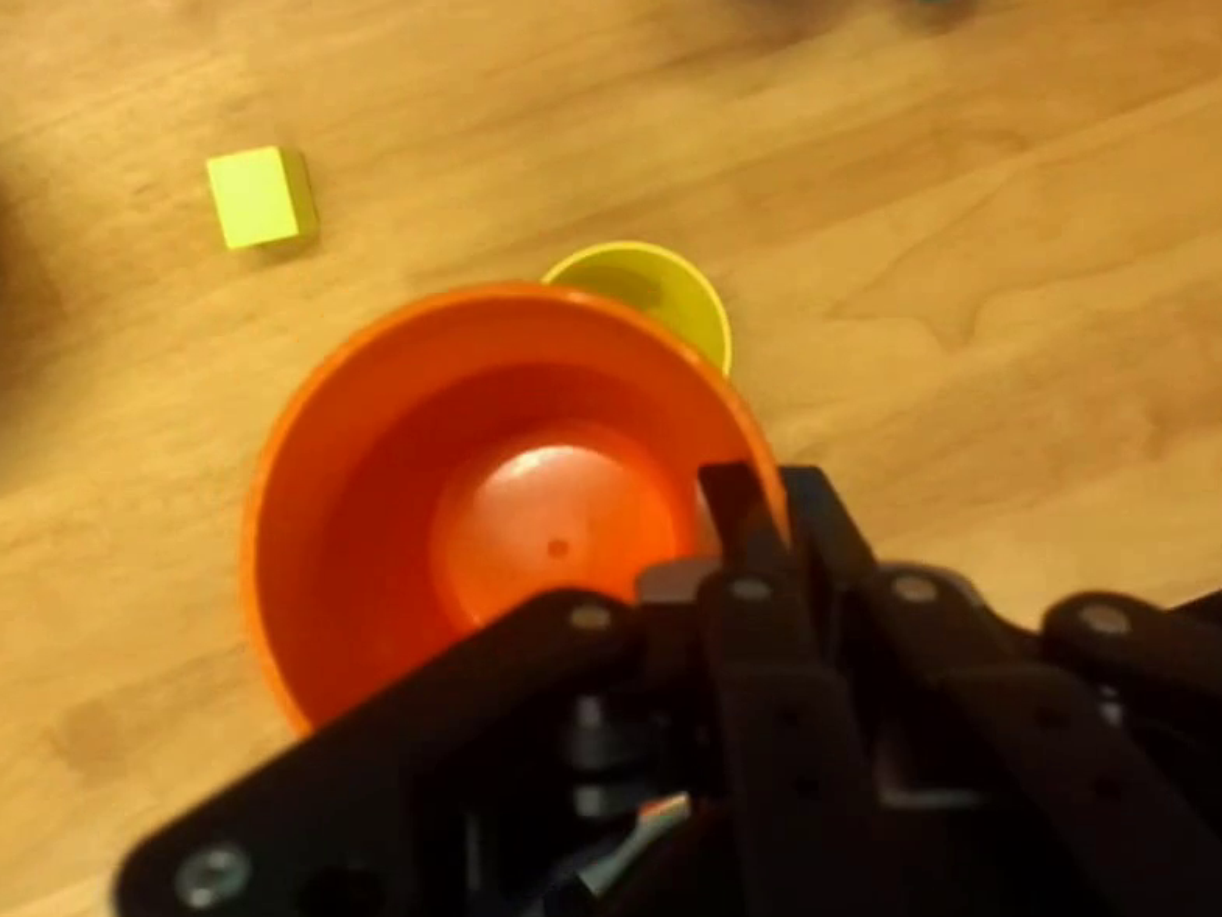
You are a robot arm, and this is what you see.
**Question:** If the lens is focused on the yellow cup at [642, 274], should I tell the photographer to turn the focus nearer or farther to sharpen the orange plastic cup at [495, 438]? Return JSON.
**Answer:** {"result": "nearer"}

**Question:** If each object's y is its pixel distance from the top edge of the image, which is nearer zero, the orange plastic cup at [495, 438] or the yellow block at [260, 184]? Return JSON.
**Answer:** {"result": "the yellow block"}

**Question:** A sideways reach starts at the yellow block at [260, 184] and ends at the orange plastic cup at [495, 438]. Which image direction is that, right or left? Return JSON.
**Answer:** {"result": "right"}

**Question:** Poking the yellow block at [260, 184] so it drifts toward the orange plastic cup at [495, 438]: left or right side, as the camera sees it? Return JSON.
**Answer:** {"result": "left"}

